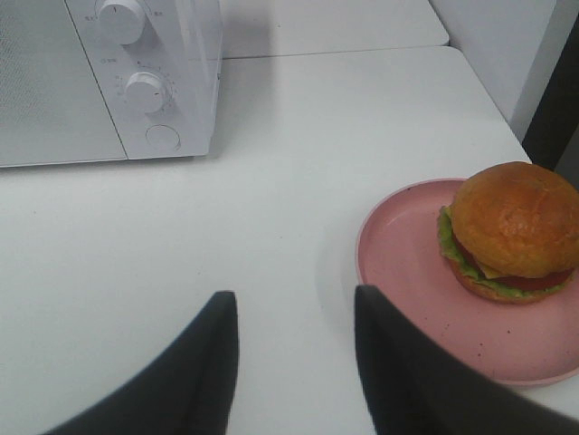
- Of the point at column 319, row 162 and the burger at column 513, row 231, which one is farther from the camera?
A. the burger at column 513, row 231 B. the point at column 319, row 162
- B. the point at column 319, row 162
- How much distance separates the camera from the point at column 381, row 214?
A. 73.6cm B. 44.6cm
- B. 44.6cm
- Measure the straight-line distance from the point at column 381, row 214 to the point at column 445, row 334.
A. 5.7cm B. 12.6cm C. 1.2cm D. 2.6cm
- B. 12.6cm
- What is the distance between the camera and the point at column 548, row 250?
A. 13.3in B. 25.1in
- A. 13.3in
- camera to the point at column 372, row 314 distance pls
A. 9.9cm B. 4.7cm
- A. 9.9cm
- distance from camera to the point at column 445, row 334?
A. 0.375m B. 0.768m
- A. 0.375m
